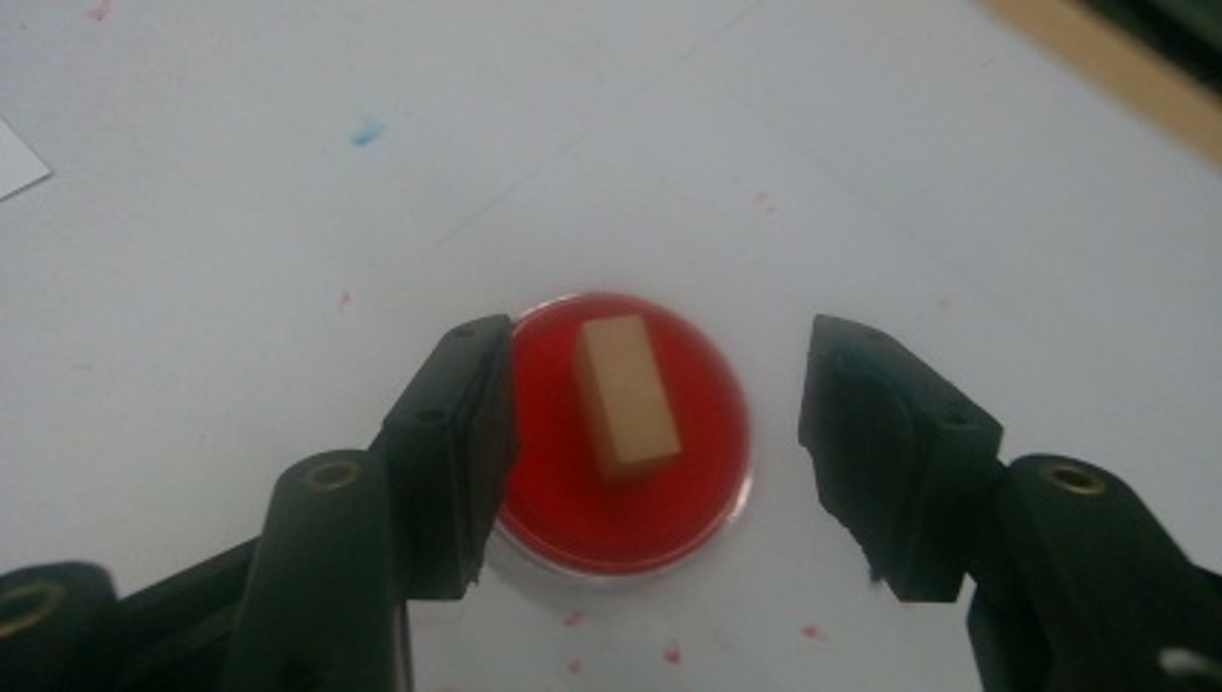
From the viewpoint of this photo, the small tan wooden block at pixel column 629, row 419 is 14.3 centimetres away.
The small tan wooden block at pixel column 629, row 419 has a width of 1.9 centimetres.
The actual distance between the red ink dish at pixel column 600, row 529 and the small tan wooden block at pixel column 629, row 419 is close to 3.1 centimetres.
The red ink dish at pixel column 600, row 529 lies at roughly 15.4 centimetres from the camera.
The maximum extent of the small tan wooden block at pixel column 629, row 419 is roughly 3.8 centimetres.
